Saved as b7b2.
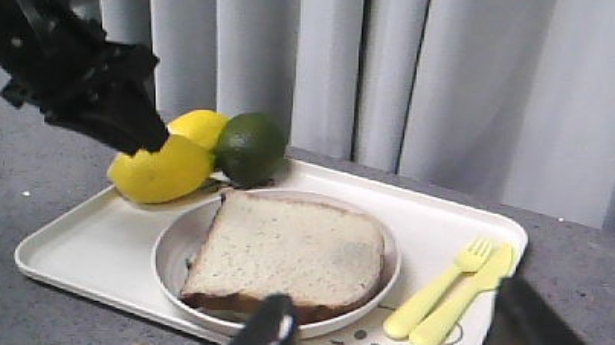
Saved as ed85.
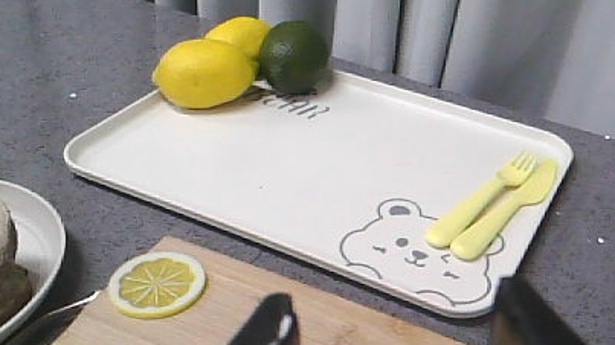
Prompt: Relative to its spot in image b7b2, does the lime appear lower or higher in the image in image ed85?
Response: Higher

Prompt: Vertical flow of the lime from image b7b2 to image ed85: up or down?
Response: Up

